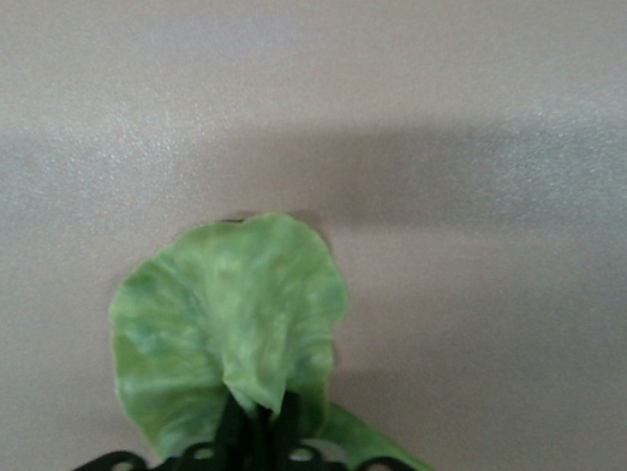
Estimate depth: pixel 484,404. -> 153 mm
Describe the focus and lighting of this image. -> The image is soft and slightly blurry, with dim lighting and some sheen and shadow on the surface.
What's the distance to pixel 151,326 from the camera position? -> 141 mm
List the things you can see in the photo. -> A green lettuce leaf, black gripper fingers and a plain greyish-beige surface are in view.
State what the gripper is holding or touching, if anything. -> The black gripper appears to be gripping a green, leafy piece that looks like lettuce.
What's the camera depth reading for the ruffled lettuce at pixel 230,326? -> 137 mm
Depth reading at pixel 384,452? -> 147 mm
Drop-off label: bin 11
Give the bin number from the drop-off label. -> Bin 11
